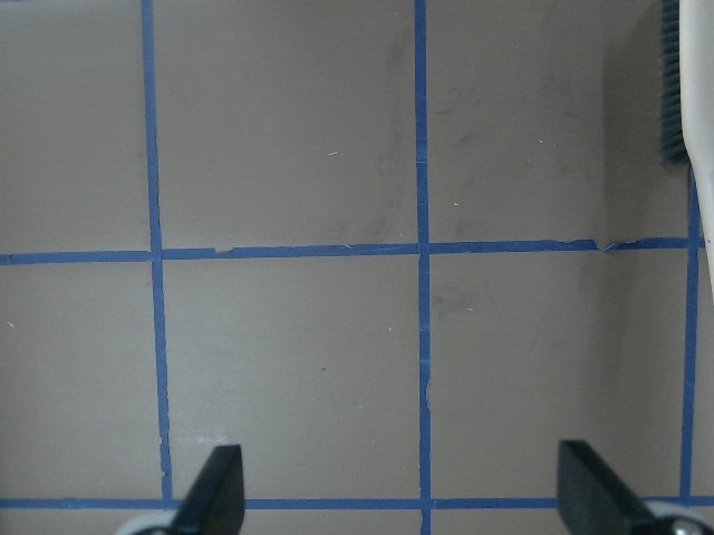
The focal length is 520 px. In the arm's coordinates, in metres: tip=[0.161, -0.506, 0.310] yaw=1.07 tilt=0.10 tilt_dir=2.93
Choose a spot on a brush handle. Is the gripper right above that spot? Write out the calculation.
Brush handle: at (693, 127)
Going straight down, the gripper lands at: (386, 330)
Gap right in the image ≈ 0.238 m
Gap up in the image ≈ 0.161 m
Image right, in the arm's axes = (cos(yaw), sin(yaw)) = (cos(1.07), sin(1.07)) = (0.480, 0.877)
Image up, in the arm's axes = (-sin(yaw), cos(yaw)) = (-0.877, 0.480)
Move = gap right × image right + gap up × image up = 0.238 × (0.480, 0.877) + 0.161 × (-0.877, 0.480) = (-0.027, 0.286) m
New position = tip + move = (0.161, -0.506) + (-0.027, 0.286) = (0.134, -0.220) m
Length of the move = √((-0.027)² + 0.286²) = 0.287 m
Lined up (within 0.02 m)? 0.287 ≥ 0.02, so no
